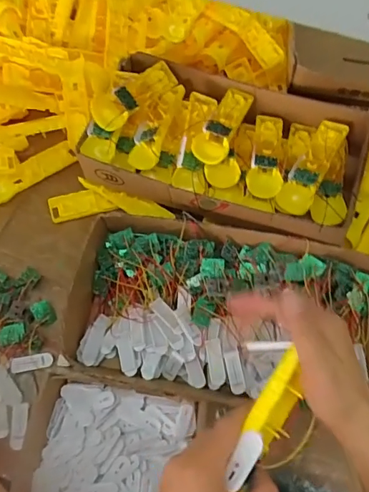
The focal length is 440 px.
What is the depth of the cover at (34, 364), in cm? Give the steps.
Edge pixels: (9, 367), (53, 358)
True size ≈ 6.4 cm
Size in pixels = sqrt((53 - 9)^2 + (367 - 358)^2) = 45 px
Distance = focal length * true size / size in pixels = 440 * 6.4 / 45 = 62.6 cm
